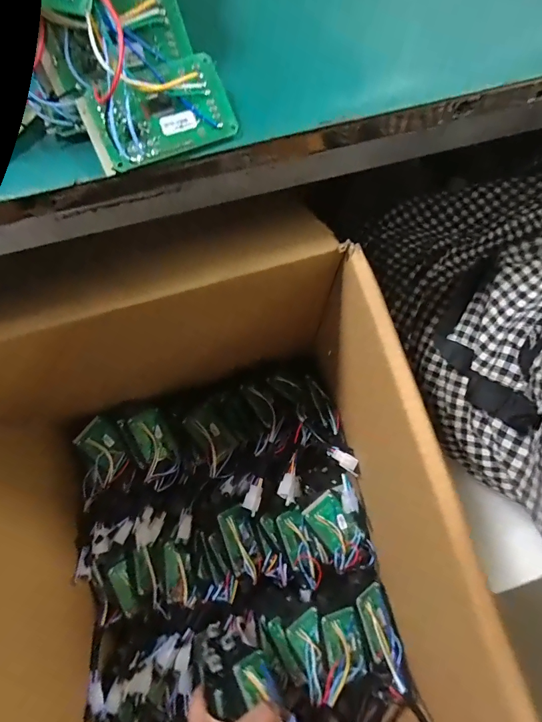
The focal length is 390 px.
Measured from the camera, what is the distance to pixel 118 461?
1.873 feet

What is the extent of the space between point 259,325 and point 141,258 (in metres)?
0.324

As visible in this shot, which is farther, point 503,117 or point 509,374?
point 509,374

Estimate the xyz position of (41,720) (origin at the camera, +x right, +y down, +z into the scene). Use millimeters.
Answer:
(-283, 445, 481)

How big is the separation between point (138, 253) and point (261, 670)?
459 millimetres

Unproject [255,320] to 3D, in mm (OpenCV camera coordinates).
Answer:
(-24, -64, 617)

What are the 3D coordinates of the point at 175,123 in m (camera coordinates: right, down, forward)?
(-0.055, -0.136, 0.223)

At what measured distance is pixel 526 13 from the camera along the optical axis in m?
0.446

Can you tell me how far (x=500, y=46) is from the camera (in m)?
0.494

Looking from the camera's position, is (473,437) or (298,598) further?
(298,598)

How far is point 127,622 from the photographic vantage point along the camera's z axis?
57.3cm

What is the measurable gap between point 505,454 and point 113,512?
0.556 metres

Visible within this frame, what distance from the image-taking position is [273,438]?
53.1 cm

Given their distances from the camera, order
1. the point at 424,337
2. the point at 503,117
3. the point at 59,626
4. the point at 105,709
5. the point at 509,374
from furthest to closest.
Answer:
the point at 59,626 → the point at 105,709 → the point at 424,337 → the point at 509,374 → the point at 503,117

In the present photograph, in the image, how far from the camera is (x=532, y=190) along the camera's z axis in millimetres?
469

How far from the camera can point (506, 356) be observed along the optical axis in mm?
351

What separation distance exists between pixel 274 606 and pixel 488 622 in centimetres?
34.6

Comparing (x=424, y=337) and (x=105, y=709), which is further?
(x=105, y=709)

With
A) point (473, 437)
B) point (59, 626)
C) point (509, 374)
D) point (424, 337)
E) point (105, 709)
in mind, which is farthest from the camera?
point (59, 626)

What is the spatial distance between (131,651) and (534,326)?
2.145 feet

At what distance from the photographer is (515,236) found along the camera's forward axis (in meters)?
0.448

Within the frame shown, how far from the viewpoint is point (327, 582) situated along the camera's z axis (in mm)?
542

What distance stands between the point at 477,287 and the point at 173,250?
0.308m
